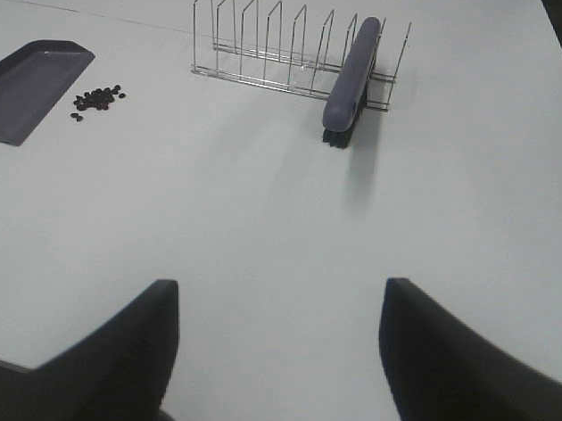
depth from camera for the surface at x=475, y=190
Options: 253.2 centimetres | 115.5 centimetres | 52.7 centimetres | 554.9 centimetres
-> 52.7 centimetres
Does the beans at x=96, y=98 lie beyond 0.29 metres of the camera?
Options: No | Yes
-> Yes
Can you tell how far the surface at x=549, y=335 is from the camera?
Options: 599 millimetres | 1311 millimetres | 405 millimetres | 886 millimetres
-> 405 millimetres
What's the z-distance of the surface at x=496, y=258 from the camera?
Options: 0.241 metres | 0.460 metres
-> 0.460 metres
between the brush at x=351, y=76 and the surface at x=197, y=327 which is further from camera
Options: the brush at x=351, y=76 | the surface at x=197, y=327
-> the brush at x=351, y=76
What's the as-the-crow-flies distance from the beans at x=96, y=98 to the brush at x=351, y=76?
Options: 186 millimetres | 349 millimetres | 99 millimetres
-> 349 millimetres
